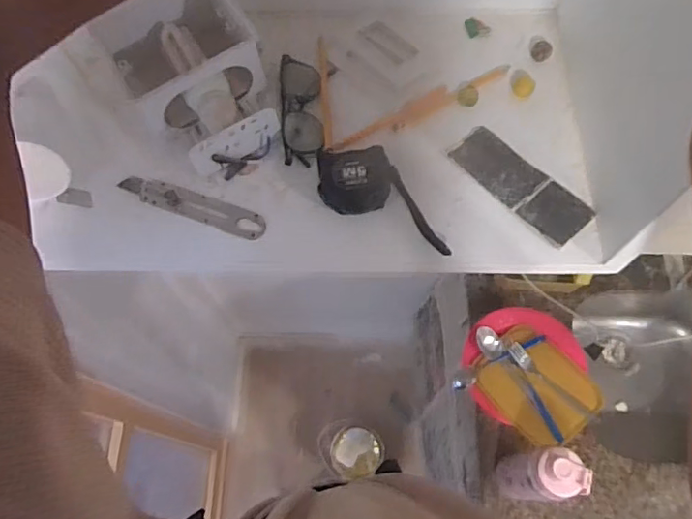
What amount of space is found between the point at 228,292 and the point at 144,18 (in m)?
1.16

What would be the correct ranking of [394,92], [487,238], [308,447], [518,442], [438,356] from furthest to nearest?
[308,447] > [438,356] > [518,442] > [394,92] > [487,238]

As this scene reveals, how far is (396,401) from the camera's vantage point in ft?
7.16

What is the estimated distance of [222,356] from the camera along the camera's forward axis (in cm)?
174.6

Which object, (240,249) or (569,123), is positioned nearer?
(569,123)

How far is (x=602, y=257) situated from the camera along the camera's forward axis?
1.719 feet

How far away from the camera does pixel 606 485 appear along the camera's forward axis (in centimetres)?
104.4

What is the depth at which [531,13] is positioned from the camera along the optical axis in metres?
0.66

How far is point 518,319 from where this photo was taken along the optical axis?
42.58 inches

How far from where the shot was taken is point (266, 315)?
1880 millimetres

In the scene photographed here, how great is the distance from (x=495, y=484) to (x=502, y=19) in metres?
0.82

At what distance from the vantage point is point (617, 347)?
1.37 meters

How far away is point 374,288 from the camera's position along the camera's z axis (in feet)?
7.01

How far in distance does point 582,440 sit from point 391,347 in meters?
1.15

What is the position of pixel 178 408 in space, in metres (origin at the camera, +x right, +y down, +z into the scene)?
(-0.444, 0.394, 1.444)

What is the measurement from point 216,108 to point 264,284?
1.32 metres

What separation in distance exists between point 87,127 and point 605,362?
4.257 feet

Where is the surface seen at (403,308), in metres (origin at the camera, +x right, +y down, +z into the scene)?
(0.229, 0.197, 2.194)

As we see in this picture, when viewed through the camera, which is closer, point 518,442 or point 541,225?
point 541,225

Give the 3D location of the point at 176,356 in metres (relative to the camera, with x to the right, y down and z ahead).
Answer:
(-0.435, 0.250, 1.398)

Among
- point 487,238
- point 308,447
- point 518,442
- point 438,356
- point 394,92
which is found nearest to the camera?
point 487,238

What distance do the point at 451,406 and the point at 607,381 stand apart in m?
0.40

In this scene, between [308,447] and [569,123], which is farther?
[308,447]
